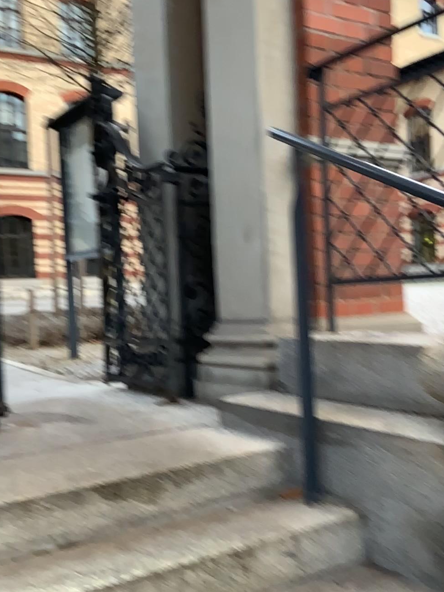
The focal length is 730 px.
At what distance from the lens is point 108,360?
391cm

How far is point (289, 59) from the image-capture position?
119 inches

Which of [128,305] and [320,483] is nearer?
[320,483]

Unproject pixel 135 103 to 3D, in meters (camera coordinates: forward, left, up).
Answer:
(3.80, 0.45, 0.99)

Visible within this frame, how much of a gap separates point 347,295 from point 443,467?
1.27 meters

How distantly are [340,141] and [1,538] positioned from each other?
1998 mm

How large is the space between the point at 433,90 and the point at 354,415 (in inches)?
41.8

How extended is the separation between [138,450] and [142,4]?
96.5 inches

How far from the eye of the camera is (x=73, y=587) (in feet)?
5.35

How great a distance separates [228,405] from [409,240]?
0.88 metres

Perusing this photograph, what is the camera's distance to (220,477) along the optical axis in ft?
7.28

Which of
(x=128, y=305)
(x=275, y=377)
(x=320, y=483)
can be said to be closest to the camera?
(x=320, y=483)

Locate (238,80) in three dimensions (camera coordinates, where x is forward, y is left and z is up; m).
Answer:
(3.07, -0.07, 0.91)

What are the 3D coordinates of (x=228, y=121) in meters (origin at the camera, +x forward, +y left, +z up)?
(3.10, -0.03, 0.74)

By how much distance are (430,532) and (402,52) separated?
185 centimetres

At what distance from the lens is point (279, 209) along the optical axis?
9.69 ft

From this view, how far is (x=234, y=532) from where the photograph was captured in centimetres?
195

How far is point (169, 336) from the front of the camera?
3590 millimetres

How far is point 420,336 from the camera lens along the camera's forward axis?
2.31m

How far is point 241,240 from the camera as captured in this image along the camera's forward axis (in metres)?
3.07

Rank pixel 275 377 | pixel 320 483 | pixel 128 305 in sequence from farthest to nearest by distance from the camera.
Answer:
pixel 128 305
pixel 275 377
pixel 320 483

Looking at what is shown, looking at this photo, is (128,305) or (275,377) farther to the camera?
(128,305)
